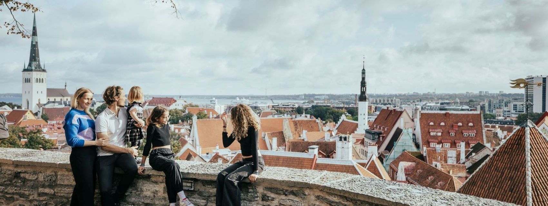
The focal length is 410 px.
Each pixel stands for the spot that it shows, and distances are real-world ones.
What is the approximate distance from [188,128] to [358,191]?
176ft

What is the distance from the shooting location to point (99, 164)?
3.24 meters

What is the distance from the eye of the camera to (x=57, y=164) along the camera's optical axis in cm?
352

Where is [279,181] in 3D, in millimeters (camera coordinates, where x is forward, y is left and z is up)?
(2945, -38, -568)

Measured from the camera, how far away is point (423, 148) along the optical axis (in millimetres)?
31516

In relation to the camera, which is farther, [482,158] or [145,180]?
[482,158]

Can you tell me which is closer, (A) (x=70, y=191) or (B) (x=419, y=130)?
(A) (x=70, y=191)

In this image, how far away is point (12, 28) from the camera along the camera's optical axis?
5090 millimetres

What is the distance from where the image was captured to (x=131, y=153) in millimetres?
3338

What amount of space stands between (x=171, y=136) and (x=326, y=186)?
127ft

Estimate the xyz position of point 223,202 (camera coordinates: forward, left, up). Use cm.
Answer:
(298, 37, -72)

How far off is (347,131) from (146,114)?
133 ft

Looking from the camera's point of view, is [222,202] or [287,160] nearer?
[222,202]

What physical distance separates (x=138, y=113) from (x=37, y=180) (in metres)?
1.15

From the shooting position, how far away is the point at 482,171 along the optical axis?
7152 mm

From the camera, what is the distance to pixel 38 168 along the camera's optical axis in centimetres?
362

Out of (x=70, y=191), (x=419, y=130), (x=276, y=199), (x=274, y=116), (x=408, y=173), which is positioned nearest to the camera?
(x=276, y=199)

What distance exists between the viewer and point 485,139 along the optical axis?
33.9 metres

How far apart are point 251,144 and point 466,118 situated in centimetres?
3537

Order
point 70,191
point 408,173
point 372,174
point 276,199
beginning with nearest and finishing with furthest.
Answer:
1. point 276,199
2. point 70,191
3. point 372,174
4. point 408,173

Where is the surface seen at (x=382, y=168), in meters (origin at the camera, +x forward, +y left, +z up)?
(19.12, -5.10, -3.07)

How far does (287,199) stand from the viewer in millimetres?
2951

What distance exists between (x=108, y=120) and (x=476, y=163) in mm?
20074
